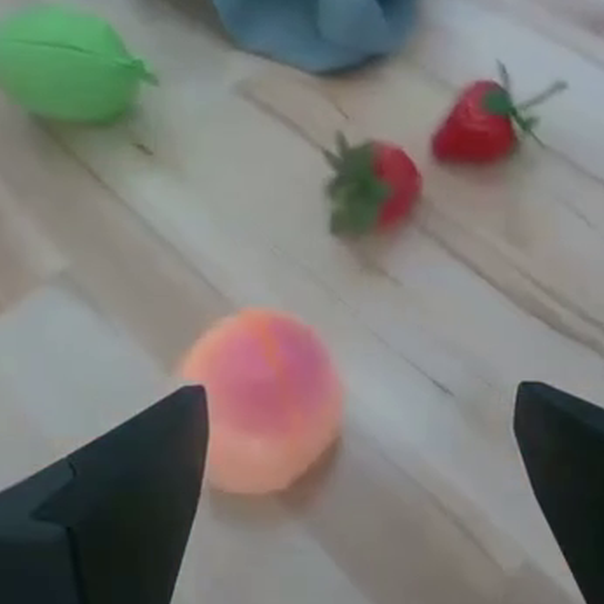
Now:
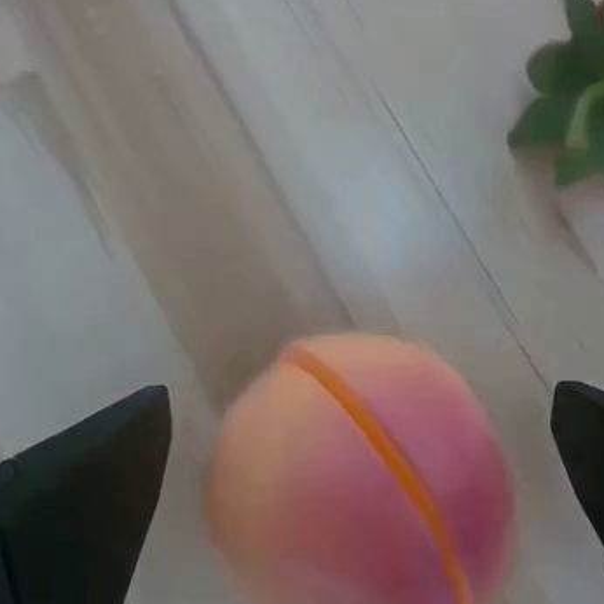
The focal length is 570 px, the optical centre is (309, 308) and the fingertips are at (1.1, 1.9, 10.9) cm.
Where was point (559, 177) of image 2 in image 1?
[356, 236]
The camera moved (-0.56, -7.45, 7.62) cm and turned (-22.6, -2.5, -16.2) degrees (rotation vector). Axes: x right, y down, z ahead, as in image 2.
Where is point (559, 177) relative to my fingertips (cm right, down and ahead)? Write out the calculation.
Same point in image 1: (356, 236)
Lens distortion: small
Corrected for the turn = (356, 236) rotated by (22.6, 2.5, 16.2) degrees = (445, 7)
Shift in y = 7 - 177 = -170 px
Pixels from centre = 7 - 308 = -301 px
Depth = (focal length * move down - pixels from centre * move ahead) / shift = (570 * (-7.45) - (-301) * 7.62) / (-170) = (-4246.5 - (-2293.62)) / (-170) = -1952.88 / (-170) = 11.5 cm
Right of the camera = (x - centre x) * depth / focal length = (559 - 309) * 11.5 / 570 = 5.0 cm
Down from the camera = (y - centre y) * depth / focal length = (177 - 308) * 11.5 / 570 = -2.6 cm
Offset = (right, down, depth) - fingertips = (5.0, -2.6, 11.5) - (1.1, 1.9, 10.9) = (3.9, -4.5, 0.6) cm
If I closed now, would that point be between the fingertips? no
